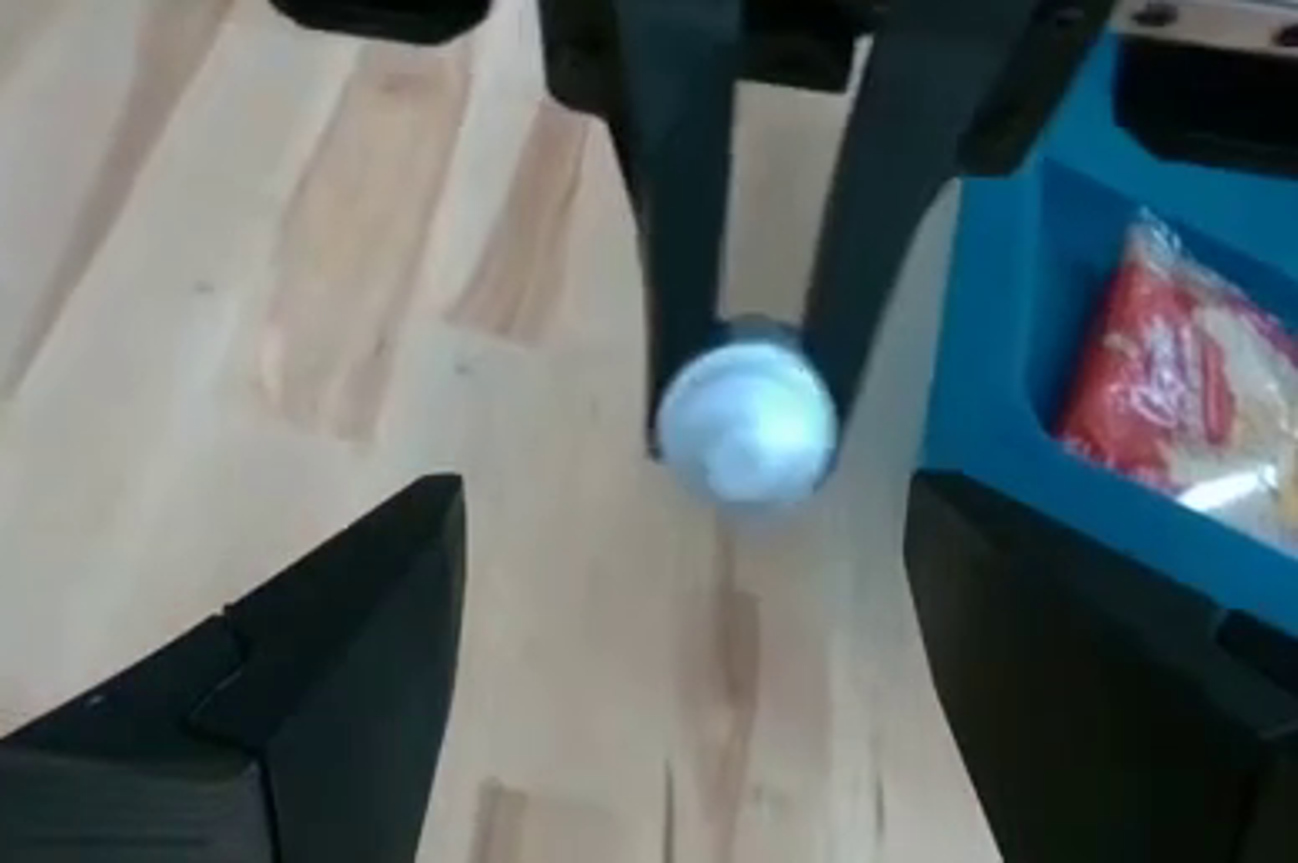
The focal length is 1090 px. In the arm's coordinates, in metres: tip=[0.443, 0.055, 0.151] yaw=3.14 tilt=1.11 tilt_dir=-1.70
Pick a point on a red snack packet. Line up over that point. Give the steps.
Red snack packet: pixel (1206, 399)
Where the gripper would land: (714, 532)
Error right in the picture ≈ 0.236 m
Error up in the picture ≈ 0.177 m
Picture right, in the arm's axes = (cos(yaw), sin(yaw)) = (cos(3.14), sin(3.14)) = (-1.000, 0.002)
Picture up, in the arm's axes = (-sin(yaw), cos(yaw)) = (-0.002, -1.000)
Move = error right · picture right + error up · picture up = 0.236 · (-1.000, 0.002) + 0.177 · (-0.002, -1.000) = (-0.236, -0.177) m
Target = tip + move = (0.443, 0.055) + (-0.236, -0.177) = (0.207, -0.122) m
Length of the move = √((-0.236)² + (-0.177)²) = 0.295 m
Lined up before the move (within 0.02 m)? 0.295 ≥ 0.02, so no
